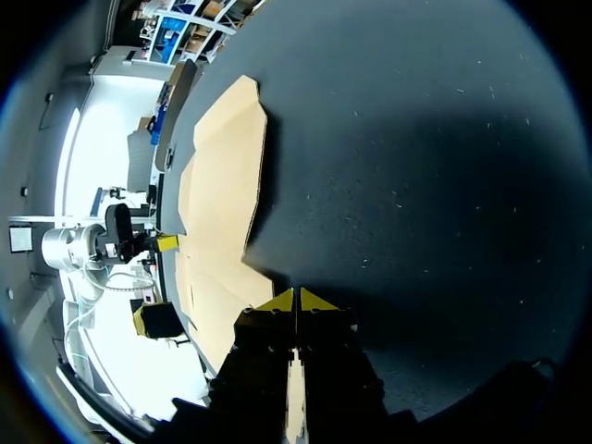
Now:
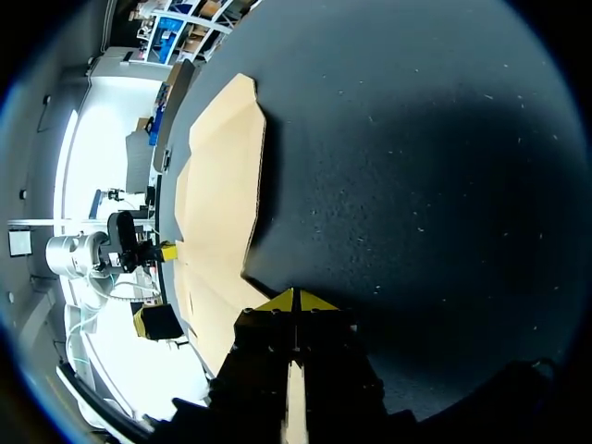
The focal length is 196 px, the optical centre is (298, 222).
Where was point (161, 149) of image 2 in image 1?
[163, 148]
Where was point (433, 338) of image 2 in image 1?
on the gripper
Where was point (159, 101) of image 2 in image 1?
[161, 100]
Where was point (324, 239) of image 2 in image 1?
[322, 233]
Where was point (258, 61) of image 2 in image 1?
[261, 63]
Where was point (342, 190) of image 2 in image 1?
[340, 186]
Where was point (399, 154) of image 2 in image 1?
[394, 151]
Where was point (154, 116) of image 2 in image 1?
[156, 115]
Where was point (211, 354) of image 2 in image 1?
[212, 349]
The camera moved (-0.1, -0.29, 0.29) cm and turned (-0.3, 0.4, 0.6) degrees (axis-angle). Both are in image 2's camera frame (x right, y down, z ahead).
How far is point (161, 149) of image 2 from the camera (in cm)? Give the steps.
Same point in image 1: (163, 148)
Lens distortion: too large to triangulate
Depth ≈ 134.9 cm
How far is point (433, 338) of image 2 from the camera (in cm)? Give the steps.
Same point in image 1: it moves with the camera, so can't triangulate
Depth ≈ 5.0 cm
